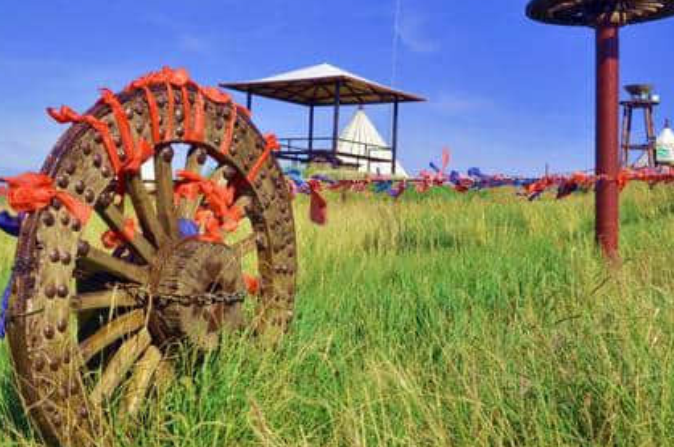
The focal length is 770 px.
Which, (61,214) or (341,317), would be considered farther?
(341,317)

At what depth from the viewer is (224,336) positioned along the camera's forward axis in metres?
3.03

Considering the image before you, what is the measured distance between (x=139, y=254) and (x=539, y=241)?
6.07 m

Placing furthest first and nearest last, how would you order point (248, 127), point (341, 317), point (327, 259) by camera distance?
1. point (327, 259)
2. point (341, 317)
3. point (248, 127)

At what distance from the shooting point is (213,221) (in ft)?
10.5

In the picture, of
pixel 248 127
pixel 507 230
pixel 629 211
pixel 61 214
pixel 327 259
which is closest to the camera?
pixel 61 214

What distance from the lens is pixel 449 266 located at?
20.8 ft

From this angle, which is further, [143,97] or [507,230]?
[507,230]

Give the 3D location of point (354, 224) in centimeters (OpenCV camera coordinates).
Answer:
(20, 1, 917)

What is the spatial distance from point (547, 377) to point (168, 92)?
1.95 meters

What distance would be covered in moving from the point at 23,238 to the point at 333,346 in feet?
6.62

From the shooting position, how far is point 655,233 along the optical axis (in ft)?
28.1

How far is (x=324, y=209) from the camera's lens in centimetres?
475

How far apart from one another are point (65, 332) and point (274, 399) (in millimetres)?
905

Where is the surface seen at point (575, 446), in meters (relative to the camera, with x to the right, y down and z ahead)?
(0.86, 0.81, 2.87)

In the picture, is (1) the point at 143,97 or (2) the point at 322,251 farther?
(2) the point at 322,251

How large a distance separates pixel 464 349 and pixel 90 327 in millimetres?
1597

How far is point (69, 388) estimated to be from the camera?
2402mm

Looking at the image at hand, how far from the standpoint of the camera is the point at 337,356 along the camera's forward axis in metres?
3.64

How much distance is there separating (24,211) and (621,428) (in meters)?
2.29

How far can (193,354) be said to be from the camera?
291cm

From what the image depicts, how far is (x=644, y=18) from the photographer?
23.4ft

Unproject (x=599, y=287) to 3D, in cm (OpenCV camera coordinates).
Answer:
(138, 33, 415)
